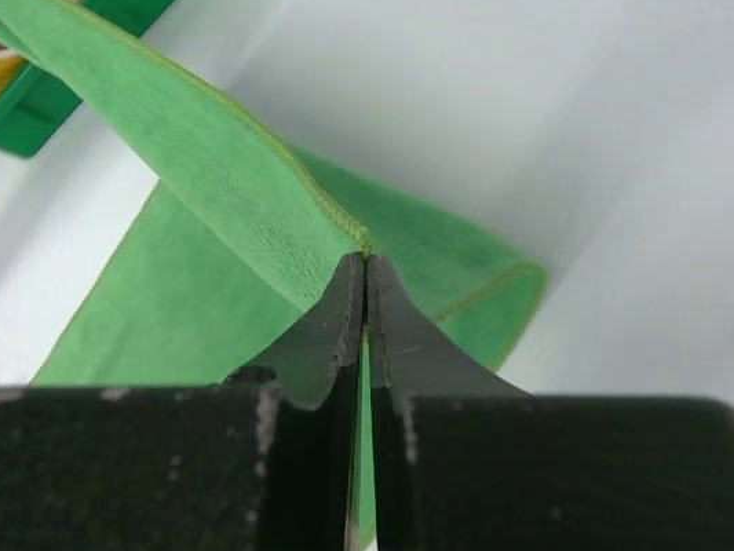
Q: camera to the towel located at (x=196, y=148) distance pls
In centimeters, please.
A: Around 20.2 cm
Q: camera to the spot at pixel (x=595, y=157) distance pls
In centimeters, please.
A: Around 30.2 cm
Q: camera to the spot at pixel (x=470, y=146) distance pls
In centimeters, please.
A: Around 33.8 cm
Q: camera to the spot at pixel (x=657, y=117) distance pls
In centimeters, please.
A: Around 29.5 cm
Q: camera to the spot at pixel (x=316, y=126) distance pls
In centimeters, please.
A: Around 39.6 cm
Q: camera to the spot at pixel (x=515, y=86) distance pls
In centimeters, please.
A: Around 33.8 cm
